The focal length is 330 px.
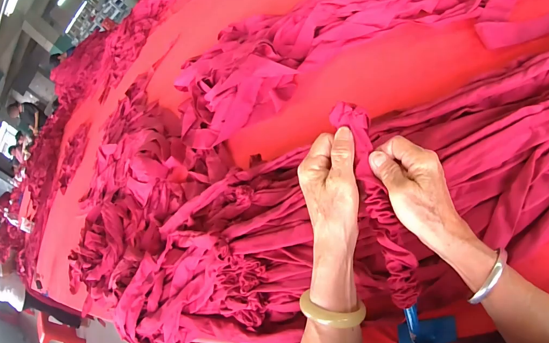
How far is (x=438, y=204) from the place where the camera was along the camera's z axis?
0.251m

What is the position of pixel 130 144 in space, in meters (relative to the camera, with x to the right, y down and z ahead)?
(-0.471, -0.070, 1.003)

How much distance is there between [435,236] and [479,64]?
1.061ft

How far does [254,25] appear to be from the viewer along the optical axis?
0.799 metres

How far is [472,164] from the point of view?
32.3cm

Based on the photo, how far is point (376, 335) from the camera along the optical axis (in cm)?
37.3

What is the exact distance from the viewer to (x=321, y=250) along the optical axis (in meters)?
0.300

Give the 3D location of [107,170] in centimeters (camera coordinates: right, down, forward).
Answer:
(-60.4, 1.4, 107.9)

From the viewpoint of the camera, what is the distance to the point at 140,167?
0.786 meters

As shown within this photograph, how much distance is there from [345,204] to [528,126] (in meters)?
0.231

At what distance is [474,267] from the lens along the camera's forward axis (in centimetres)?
24.0

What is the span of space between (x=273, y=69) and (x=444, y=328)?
543 mm

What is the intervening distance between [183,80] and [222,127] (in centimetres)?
30.6

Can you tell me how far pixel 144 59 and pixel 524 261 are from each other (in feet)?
5.701

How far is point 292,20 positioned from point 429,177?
0.543 m

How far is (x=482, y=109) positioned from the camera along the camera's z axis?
1.140 feet

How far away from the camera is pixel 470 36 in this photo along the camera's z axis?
0.427 m

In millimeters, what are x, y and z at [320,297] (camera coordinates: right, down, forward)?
(37, 120, 300)
